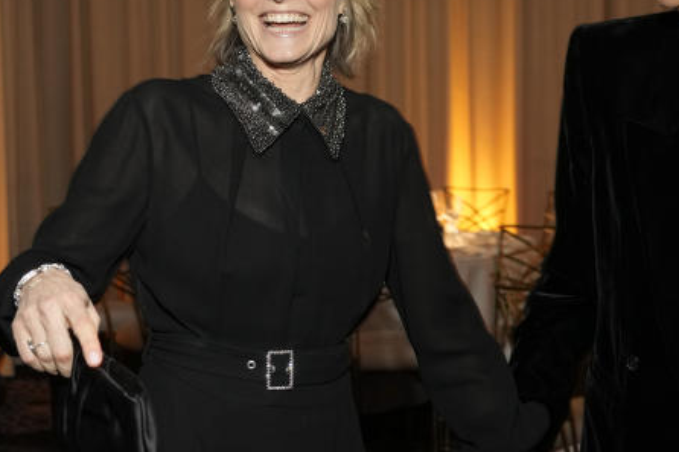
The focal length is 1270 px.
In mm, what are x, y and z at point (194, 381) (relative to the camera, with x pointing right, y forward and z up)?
(-228, 1996, -243)

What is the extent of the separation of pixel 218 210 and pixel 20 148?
19.7ft

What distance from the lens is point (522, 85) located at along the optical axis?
30.8 feet

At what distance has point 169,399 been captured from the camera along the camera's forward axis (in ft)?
6.57

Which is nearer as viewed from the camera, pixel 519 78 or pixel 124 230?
pixel 124 230

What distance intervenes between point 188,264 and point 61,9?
6300mm

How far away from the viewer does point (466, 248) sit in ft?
20.4

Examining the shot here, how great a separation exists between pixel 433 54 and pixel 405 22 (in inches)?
12.4

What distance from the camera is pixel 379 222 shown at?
2132 millimetres

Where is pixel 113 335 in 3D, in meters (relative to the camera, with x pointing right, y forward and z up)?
(-0.98, 5.51, -0.47)

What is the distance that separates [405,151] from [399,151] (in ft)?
0.06

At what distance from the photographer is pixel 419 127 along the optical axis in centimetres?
905

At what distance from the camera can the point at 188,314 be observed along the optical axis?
200cm

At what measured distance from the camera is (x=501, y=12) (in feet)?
30.6

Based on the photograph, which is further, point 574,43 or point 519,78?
point 519,78

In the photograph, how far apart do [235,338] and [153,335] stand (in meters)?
0.16

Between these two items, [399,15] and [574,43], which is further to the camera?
[399,15]

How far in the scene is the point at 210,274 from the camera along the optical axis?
2.00m

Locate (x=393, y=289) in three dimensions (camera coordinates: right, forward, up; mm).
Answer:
(94, 2190, -110)

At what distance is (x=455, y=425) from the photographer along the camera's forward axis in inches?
85.9

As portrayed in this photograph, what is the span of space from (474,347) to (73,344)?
0.77 meters
